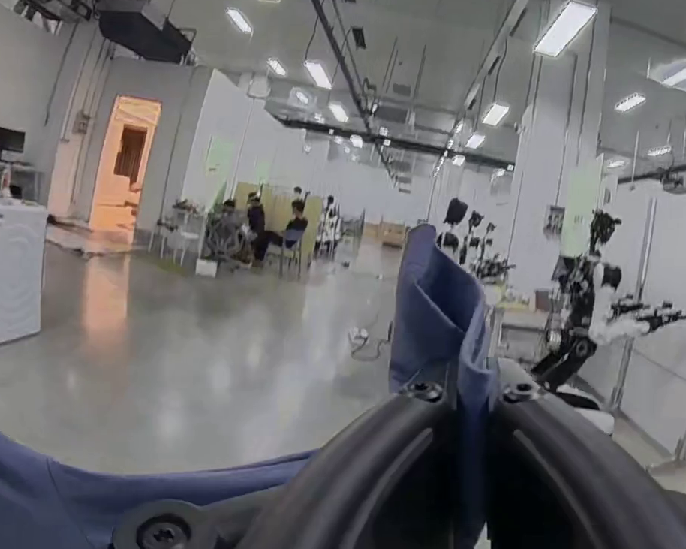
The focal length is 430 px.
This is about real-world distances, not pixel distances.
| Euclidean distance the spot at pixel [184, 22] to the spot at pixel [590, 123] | 24 feet |
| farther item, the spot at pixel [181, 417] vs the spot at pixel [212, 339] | The spot at pixel [212, 339] |
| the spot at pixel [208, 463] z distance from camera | 7 feet |
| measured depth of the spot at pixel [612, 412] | 10 feet |
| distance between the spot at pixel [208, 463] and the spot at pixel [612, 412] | 10 feet |
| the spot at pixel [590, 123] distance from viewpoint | 17 feet |
